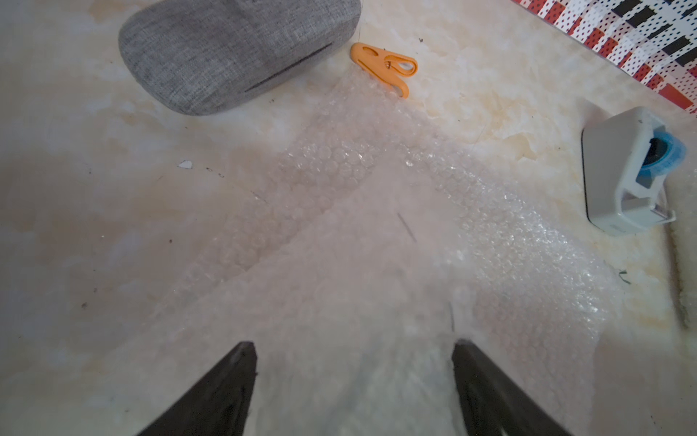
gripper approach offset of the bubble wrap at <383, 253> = 8.1 centimetres
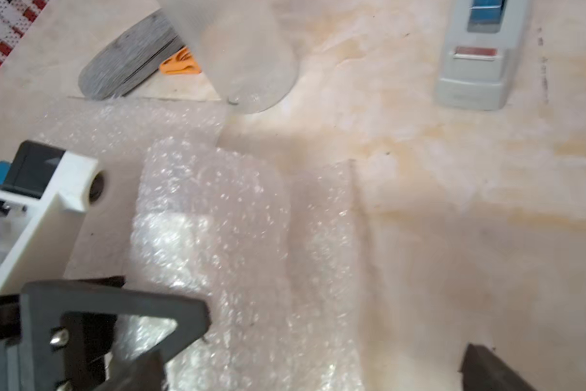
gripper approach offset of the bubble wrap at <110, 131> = 31.4 centimetres
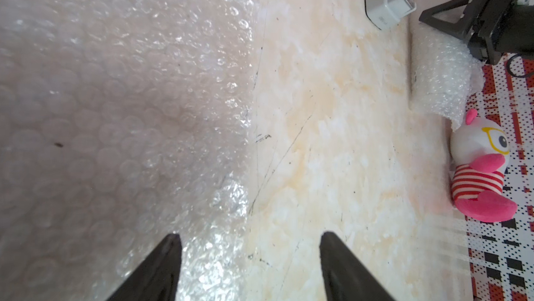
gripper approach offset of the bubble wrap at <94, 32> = 5.0 centimetres
